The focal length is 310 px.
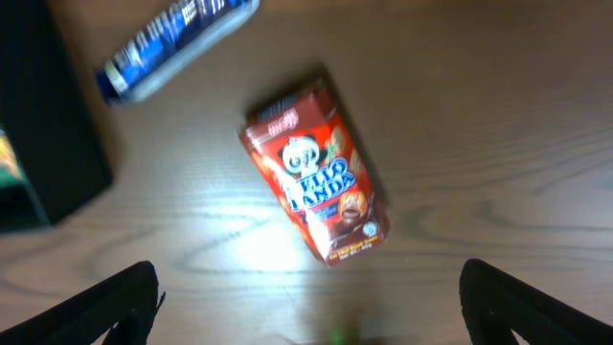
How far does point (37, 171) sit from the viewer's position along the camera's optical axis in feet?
0.686

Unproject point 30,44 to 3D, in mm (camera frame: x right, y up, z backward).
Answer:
(-193, 89, -218)

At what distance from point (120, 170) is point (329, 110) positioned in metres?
0.199

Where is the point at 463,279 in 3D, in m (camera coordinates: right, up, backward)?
(0.049, -0.033, -0.095)

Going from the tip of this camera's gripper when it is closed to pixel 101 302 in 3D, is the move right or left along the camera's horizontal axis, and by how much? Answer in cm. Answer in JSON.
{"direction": "left", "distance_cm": 4.6}

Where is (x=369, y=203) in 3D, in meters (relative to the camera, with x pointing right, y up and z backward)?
(0.055, -0.027, -0.261)

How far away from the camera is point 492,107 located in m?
0.281

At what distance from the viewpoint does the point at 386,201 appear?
1.006 feet

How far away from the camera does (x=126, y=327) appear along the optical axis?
83 millimetres

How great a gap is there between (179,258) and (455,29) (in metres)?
0.333

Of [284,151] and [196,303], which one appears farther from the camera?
[196,303]

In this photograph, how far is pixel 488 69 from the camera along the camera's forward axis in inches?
10.64

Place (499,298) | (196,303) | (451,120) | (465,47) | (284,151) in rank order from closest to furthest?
1. (499,298)
2. (284,151)
3. (465,47)
4. (451,120)
5. (196,303)

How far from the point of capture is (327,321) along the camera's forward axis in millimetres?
352

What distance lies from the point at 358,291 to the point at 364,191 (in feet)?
0.468

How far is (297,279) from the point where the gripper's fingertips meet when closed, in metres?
0.250

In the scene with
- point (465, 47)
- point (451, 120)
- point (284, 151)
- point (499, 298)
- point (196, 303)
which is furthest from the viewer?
point (196, 303)

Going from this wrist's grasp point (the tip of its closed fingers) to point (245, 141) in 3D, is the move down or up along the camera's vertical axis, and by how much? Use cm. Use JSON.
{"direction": "up", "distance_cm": 5.8}

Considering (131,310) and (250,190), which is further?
(250,190)

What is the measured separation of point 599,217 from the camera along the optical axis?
324mm

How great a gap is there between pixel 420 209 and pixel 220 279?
21.8 cm

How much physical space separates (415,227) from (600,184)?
19.1 centimetres

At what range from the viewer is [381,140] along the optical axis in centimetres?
28.6

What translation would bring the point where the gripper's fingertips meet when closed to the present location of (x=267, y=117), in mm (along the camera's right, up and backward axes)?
(-28, 76, -145)

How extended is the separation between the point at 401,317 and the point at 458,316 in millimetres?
68

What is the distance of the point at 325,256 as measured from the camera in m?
0.275

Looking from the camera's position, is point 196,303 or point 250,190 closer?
point 250,190
